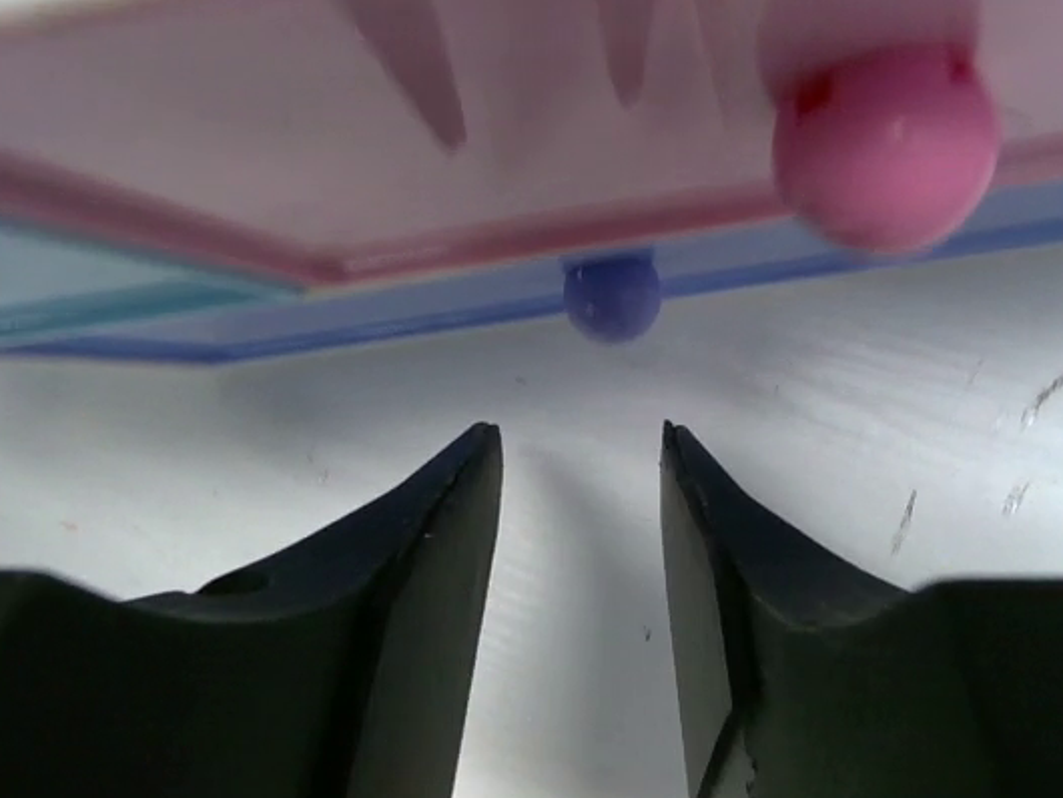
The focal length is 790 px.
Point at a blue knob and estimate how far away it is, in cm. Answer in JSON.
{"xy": [612, 293], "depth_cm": 14.2}
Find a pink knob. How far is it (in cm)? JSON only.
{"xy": [887, 143], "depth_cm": 6.3}
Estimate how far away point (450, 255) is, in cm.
10.9
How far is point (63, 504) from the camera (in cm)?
21.2
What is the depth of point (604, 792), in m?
0.187
